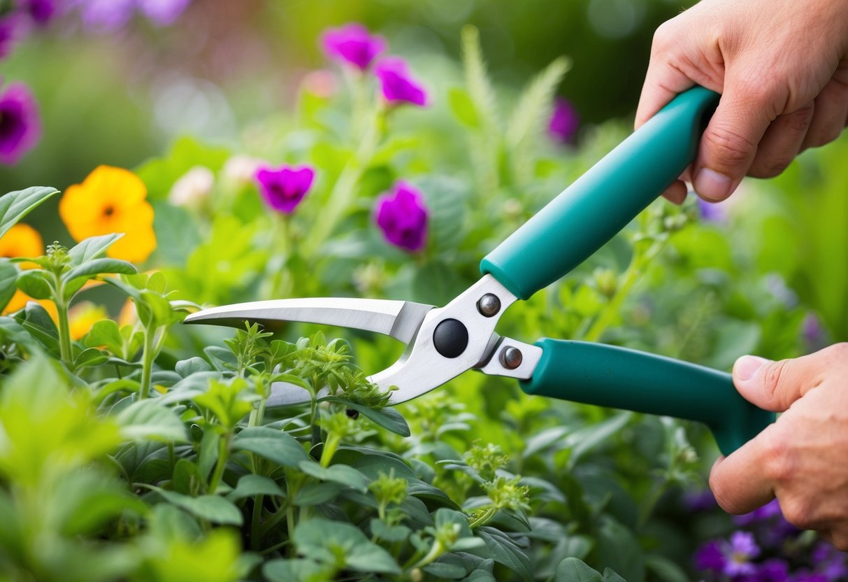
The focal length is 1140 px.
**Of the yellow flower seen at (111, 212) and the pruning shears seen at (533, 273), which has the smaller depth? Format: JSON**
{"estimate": "pruning shears"}

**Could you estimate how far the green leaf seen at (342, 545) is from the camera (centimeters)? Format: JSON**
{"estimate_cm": 40.1}

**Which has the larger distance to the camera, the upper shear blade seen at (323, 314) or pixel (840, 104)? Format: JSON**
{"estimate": "pixel (840, 104)"}

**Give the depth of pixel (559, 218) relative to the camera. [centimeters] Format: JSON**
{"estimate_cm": 49.6}

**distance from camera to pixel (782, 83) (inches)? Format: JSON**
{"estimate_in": 21.0}

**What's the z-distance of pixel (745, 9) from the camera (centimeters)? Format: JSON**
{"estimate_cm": 53.4}

